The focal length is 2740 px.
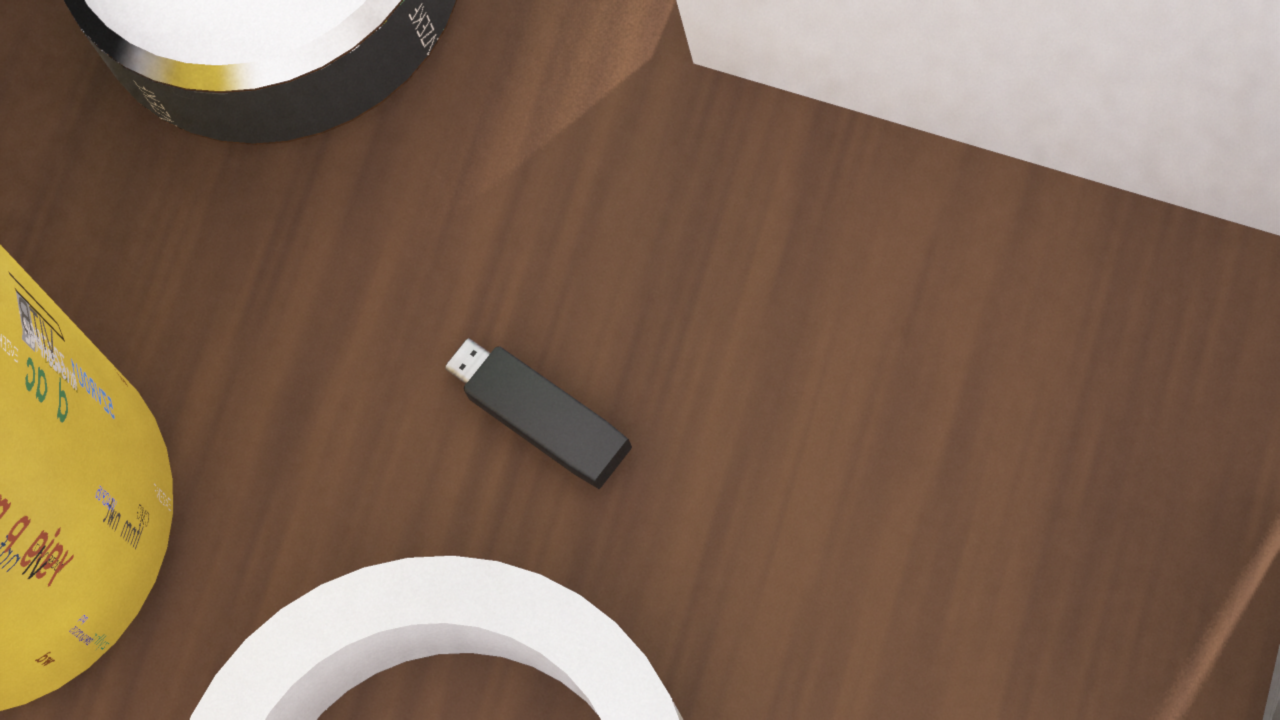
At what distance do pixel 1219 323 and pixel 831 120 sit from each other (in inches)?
3.62

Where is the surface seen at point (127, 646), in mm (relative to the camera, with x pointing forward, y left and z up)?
(562, 105, -59)

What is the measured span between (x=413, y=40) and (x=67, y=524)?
0.135 m

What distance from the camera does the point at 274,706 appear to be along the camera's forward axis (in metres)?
0.528

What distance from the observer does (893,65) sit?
55.2 centimetres

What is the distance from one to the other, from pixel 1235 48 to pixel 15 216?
0.268 m

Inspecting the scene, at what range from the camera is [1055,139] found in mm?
556

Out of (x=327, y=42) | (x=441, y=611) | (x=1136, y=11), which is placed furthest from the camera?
(x=327, y=42)

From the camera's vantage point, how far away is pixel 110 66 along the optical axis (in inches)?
23.15

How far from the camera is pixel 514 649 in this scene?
538mm

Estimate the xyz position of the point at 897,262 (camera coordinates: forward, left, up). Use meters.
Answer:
(0.567, -0.053, 0.020)

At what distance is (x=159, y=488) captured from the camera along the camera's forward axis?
557mm

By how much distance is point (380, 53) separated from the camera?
1.891 ft

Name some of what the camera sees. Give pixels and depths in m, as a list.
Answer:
- plug (540, 412): 0.560 m

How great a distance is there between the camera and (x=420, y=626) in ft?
1.744

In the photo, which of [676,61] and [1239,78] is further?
[676,61]

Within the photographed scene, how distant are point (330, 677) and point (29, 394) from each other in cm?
9.2

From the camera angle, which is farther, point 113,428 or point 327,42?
point 327,42
